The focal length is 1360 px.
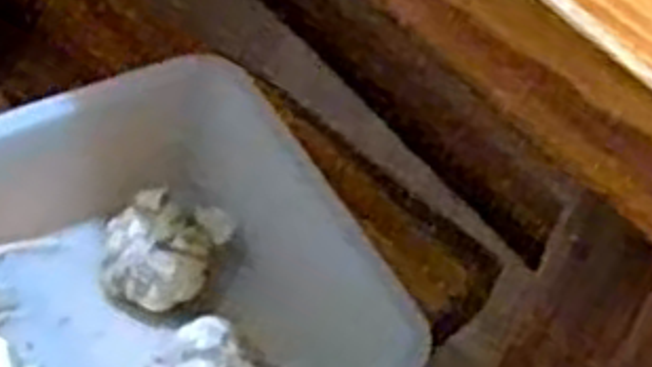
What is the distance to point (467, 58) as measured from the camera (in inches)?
14.14

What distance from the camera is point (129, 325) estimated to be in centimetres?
65.9

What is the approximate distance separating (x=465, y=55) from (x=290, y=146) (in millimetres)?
302

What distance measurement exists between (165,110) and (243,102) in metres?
0.038

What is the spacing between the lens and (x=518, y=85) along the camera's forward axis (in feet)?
1.143

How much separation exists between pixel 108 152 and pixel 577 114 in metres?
0.370

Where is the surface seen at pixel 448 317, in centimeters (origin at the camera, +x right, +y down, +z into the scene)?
(6.1, 6.7, 68.6)

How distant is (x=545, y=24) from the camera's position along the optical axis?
337mm

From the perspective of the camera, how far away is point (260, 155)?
668 millimetres

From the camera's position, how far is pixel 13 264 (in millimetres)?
656

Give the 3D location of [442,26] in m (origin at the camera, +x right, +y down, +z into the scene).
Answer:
(0.030, -0.041, 0.364)

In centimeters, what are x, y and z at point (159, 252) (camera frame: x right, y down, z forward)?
(-7.8, 3.2, 63.7)

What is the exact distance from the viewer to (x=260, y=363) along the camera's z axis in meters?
0.605

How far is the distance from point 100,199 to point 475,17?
35.7 centimetres

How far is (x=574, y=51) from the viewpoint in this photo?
334 millimetres

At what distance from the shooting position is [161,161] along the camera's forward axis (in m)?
0.673
